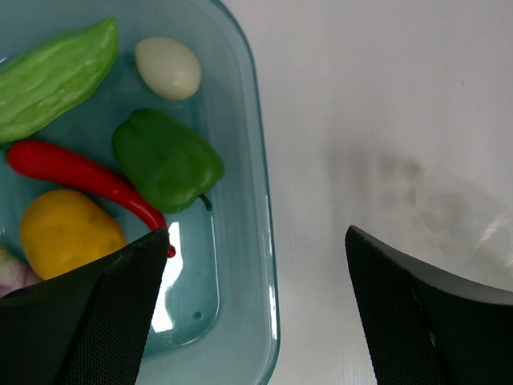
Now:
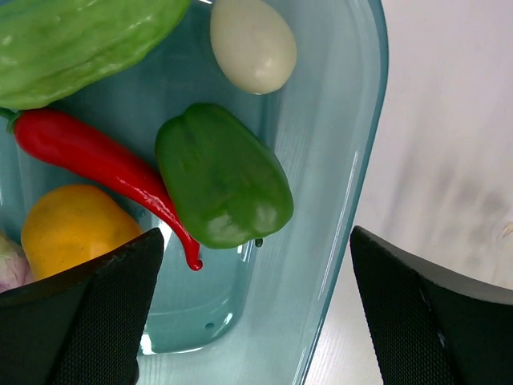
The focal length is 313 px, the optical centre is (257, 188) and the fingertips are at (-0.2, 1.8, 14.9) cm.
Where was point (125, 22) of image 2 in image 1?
[75, 64]
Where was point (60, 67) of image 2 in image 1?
[35, 100]
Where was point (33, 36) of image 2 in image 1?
[16, 82]
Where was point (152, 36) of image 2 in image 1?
[96, 71]
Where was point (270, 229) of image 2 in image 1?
[209, 183]
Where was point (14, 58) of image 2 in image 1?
[4, 99]
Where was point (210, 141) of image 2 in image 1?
[149, 129]
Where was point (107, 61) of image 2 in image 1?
[67, 92]
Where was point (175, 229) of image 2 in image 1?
[142, 215]
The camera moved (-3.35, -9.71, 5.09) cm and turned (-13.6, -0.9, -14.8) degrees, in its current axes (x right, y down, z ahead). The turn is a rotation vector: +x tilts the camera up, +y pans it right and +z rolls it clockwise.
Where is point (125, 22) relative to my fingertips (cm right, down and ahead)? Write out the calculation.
Match in image 1: (75, 64)
Lens distortion: small
Corrected for the turn = (75, 64) rotated by (13.6, 0.9, 14.8) degrees = (107, -82)
Shift in y = -82 - 22 = -104 px
Pixels from centre = -82 - 188 = -270 px
Depth = (focal length · move down - pixels from centre · move ahead) / shift = (313 · (-9.71) - (-270) · 5.09) / (-104) = (-3039.23 - (-1374.3)) / (-104) = -1664.93 / (-104) = 16.0 cm
Right of the camera = (x - centre x) · depth / focal length = (125 - 257) · 16.0 / 313 = -6.7 cm
Down from the camera = (y - centre y) · depth / focal length = (22 - 188) · 16.0 / 313 = -8.5 cm
From the fingertips = (right, down, depth) - fingertips = (-6.7, -8.5, 16.0) - (-0.2, 1.8, 14.9) = (-6.5, -10.3, 1.1) cm
Would closing now pinch that exact spot? no
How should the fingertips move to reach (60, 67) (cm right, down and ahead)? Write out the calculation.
Match in image 1: (35, 100)
Lens distortion: small
Corrected for the turn = (35, 100) rotated by (13.6, 0.9, 14.8) degrees = (58, -48)
Shift in y = -48 - 67 = -115 px
Pixels from centre = -48 - 188 = -236 px
Depth = (focal length · move down - pixels from centre · move ahead) / shift = (313 · (-9.71) - (-236) · 5.09) / (-115) = (-3039.23 - (-1201.24)) / (-115) = -1837.99 / (-115) = 16.0 cm
Right of the camera = (x - centre x) · depth / focal length = (60 - 257) · 16.0 / 313 = -10.1 cm
Down from the camera = (y - centre y) · depth / focal length = (67 - 188) · 16.0 / 313 = -6.2 cm
From the fingertips = (right, down, depth) - fingertips = (-10.1, -6.2, 16.0) - (-0.2, 1.8, 14.9) = (-9.9, -8.0, 1.1) cm
Would closing now pinch that exact spot? no
